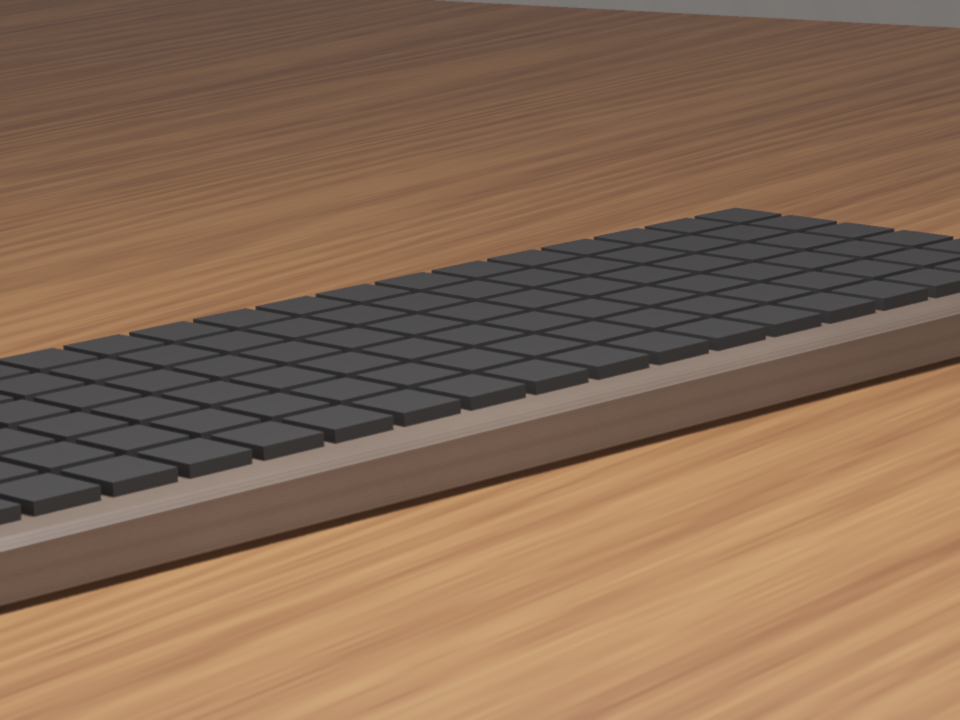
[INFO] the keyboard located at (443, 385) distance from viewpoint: 80 cm
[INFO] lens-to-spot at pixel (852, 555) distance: 73 cm
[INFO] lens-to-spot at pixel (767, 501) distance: 77 cm
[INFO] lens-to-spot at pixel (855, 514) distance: 76 cm
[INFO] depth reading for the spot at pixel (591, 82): 138 cm
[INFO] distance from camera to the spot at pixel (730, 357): 84 cm
